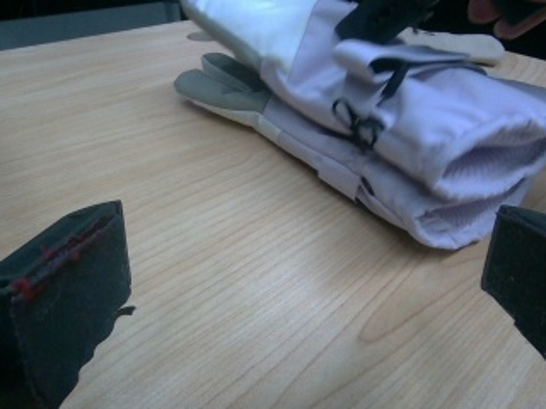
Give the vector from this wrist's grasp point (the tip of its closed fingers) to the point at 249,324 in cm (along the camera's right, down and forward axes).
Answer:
(-1.8, 3.9, 3.0)

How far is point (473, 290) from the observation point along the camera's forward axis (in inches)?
6.28

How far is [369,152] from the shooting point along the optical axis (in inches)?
7.45

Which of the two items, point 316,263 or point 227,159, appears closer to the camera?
point 316,263

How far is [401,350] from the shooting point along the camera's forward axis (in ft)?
0.45

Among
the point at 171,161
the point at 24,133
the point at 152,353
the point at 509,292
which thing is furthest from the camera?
the point at 24,133

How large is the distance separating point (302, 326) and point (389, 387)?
1.45 inches

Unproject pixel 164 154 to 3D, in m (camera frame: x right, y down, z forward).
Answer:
(-0.071, -0.033, 0.241)

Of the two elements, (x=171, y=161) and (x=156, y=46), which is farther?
(x=156, y=46)

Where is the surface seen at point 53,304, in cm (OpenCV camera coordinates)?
(-3.7, 1.7, 6.2)

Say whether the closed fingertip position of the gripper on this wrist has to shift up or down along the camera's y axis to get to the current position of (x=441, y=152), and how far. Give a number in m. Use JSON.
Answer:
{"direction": "up", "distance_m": 0.028}

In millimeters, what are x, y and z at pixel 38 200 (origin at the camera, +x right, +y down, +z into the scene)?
(-128, -2, 200)

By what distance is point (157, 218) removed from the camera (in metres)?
0.19

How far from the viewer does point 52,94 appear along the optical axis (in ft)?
1.02

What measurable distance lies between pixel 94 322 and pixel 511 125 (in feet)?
0.54

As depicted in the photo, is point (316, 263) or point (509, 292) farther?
point (316, 263)

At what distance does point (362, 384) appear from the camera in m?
0.13

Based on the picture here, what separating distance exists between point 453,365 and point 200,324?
9.4 centimetres

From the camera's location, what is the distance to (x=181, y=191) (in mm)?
210

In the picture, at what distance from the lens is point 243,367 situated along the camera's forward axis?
130 millimetres

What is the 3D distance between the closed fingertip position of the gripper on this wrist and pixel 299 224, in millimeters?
77

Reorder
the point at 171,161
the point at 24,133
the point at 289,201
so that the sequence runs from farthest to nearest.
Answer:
the point at 24,133
the point at 171,161
the point at 289,201

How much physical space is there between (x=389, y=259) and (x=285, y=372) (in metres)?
0.07

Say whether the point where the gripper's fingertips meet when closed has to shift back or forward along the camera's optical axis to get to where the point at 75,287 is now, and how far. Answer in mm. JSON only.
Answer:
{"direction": "back", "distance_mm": 46}

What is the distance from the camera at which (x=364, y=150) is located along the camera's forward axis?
19.2cm

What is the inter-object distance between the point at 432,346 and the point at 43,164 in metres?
0.23

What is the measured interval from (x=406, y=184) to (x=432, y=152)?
0.075 feet
